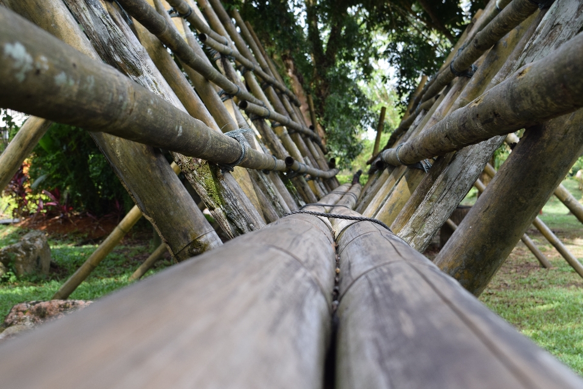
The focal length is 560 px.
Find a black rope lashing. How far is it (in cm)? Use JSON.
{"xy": [342, 216], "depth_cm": 112.2}
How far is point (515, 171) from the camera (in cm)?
103.3
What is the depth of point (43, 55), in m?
0.774
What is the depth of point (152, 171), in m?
1.059
